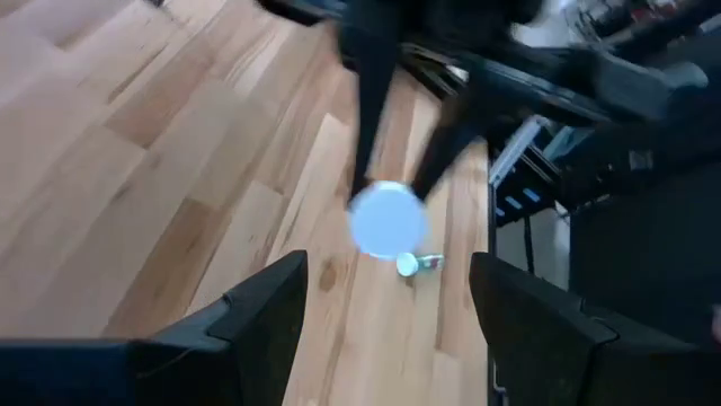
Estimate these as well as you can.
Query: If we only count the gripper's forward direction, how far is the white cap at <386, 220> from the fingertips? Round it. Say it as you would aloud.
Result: one inch
